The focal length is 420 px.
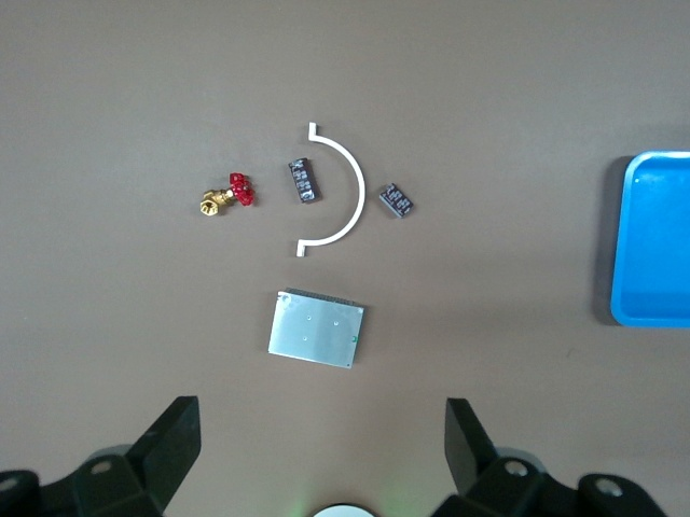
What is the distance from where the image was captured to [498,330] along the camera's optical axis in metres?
0.67

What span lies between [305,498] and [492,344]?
41.2 cm

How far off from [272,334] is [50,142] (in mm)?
449

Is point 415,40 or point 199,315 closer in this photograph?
point 415,40

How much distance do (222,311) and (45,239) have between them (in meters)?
0.30

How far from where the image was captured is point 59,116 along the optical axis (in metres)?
0.63

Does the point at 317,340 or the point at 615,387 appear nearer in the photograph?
the point at 317,340

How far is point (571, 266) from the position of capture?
25.73 inches

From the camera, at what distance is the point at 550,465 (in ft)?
2.30

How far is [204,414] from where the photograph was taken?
69.3 cm

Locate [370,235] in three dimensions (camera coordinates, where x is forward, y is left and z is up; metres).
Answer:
(0.650, -0.034, 0.043)

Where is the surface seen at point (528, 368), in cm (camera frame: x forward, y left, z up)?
(67.7, -29.4, -17.2)

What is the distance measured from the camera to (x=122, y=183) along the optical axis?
0.64m

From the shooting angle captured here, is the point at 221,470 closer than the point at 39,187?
No

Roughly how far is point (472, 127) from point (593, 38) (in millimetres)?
214

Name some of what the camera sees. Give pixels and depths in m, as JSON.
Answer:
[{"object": "white curved bracket", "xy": [362, 192], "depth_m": 0.621}, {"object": "red-handled brass valve", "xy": [229, 196], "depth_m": 0.619}, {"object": "grey metal box", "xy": [316, 329], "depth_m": 0.633}]

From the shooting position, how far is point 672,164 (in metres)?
0.62

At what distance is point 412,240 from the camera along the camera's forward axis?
0.65 m
